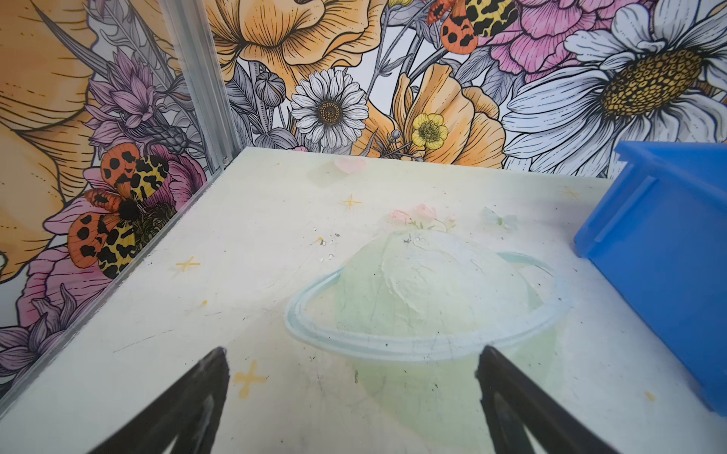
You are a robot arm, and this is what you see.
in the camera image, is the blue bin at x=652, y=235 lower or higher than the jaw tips higher
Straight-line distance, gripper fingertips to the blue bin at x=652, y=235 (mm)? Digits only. 286
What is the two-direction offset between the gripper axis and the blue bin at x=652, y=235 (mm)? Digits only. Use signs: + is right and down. [257, 22]
